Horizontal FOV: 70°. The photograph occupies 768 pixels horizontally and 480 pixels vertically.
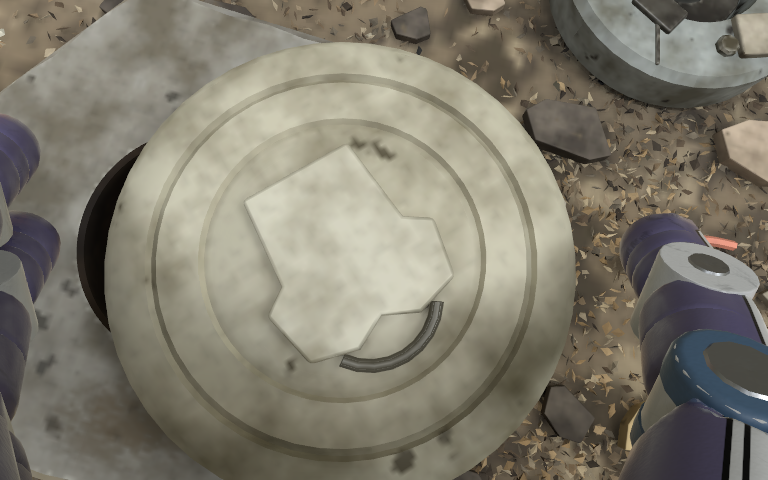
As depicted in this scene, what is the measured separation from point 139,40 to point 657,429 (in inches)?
6.51

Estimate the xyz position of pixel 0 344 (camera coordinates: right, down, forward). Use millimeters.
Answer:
(-64, 17, 91)

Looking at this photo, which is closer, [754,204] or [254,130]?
[254,130]

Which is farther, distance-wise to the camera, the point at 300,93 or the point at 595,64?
the point at 595,64

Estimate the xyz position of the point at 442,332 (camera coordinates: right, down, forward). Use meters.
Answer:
(0.014, 0.021, 0.127)

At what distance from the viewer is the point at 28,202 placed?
0.15 metres

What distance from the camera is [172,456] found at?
14.3cm

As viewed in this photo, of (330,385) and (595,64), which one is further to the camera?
(595,64)

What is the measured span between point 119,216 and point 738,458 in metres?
0.13

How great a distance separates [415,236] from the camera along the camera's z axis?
0.12m

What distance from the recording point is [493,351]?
0.13 metres

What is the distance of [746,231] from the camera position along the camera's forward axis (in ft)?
0.68

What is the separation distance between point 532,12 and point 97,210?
17.7 centimetres

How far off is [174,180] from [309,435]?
0.07m

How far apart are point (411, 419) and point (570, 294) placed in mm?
49

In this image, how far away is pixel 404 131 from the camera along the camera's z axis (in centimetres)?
13.6

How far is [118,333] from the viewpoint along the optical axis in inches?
5.01

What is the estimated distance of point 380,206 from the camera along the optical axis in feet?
0.41

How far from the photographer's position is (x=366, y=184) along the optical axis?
0.13 metres

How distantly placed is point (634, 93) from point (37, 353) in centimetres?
21.7

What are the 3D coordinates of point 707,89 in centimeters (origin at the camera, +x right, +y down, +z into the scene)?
(11.7, -5.4, 19.7)
